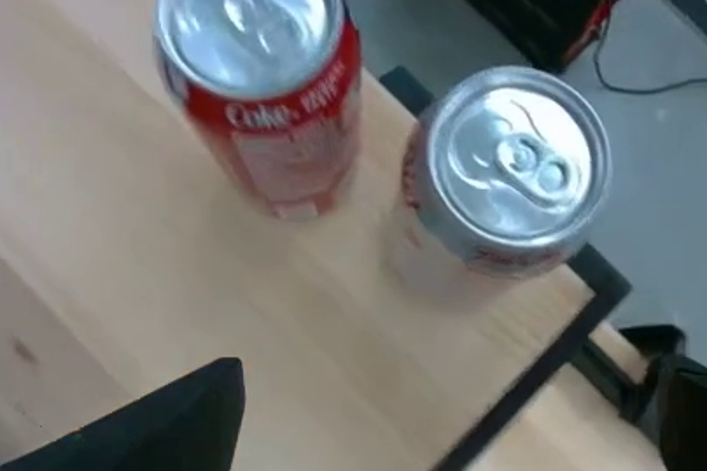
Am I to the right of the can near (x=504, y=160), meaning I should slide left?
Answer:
no
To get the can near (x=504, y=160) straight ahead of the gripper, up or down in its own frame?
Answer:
up
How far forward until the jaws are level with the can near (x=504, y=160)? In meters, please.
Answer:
0.070
